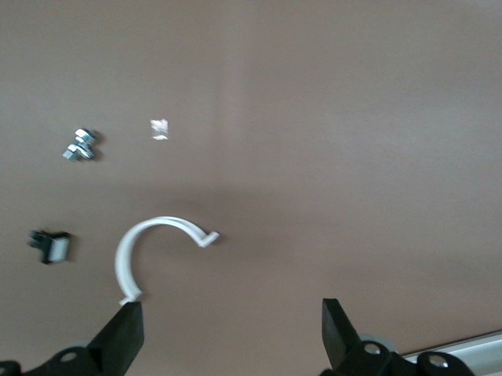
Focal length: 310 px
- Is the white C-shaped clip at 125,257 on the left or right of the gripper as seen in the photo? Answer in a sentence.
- From the hand's current position, the white C-shaped clip at 125,257 is to the left.
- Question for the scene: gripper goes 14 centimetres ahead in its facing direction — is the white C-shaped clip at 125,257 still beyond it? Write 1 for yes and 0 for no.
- 1
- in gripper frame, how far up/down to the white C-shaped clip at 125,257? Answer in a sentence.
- The TCP, moving up or down in gripper coordinates to center on the white C-shaped clip at 125,257, needs to go 7.5 centimetres down.
